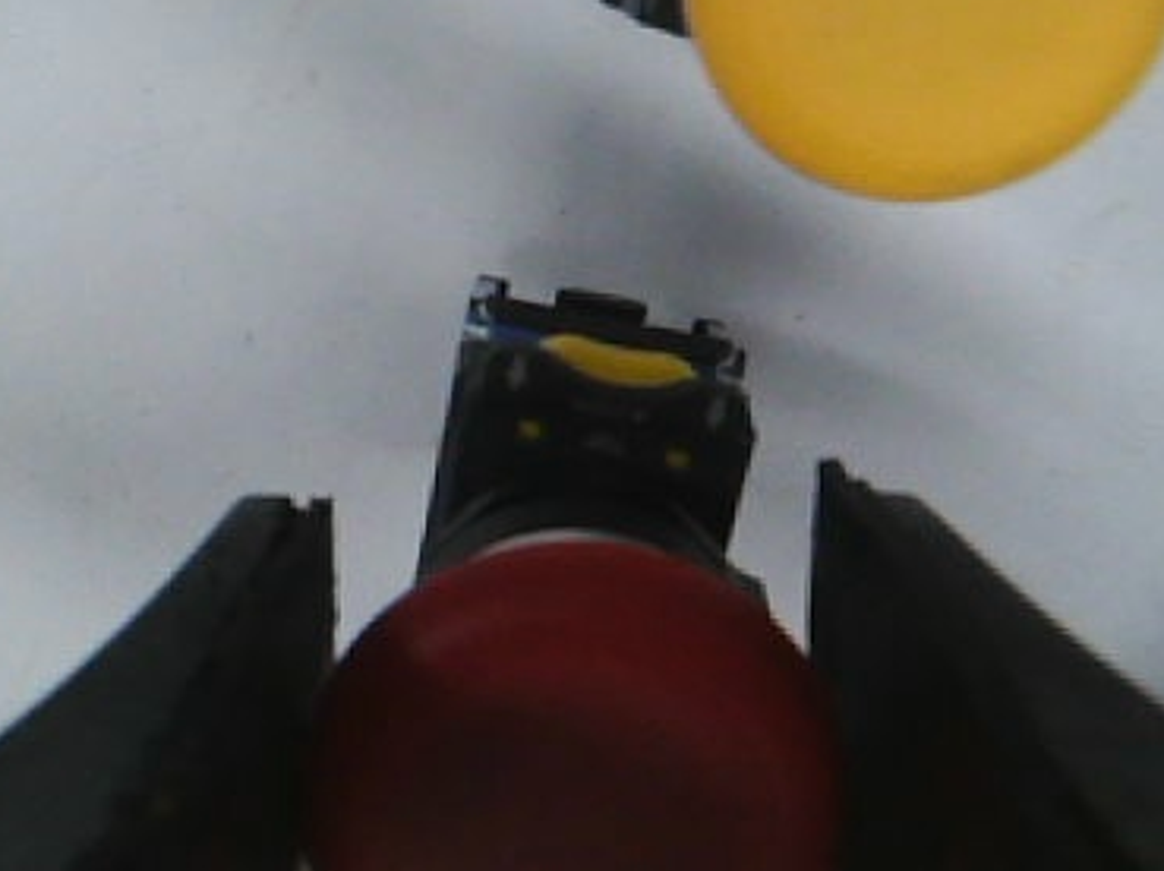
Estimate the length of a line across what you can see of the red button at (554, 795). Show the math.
Physical size ≈ 3.7 cm
Opposite edges: (310, 795), (837, 795)
Apparent size = 837 − 310 = 527 px
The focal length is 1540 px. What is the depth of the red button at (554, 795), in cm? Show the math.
Depth = focal length × physical size ÷ apparent size = 1540 × 3.7 ÷ 527 = 10.8 cm
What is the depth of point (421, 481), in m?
0.204
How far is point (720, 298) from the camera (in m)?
0.199
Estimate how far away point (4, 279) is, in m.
0.195
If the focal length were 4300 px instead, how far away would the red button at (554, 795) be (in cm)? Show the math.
Depth = focal length × physical size ÷ apparent size = 4300 × 3.7 ÷ 527 = 30.2 cm
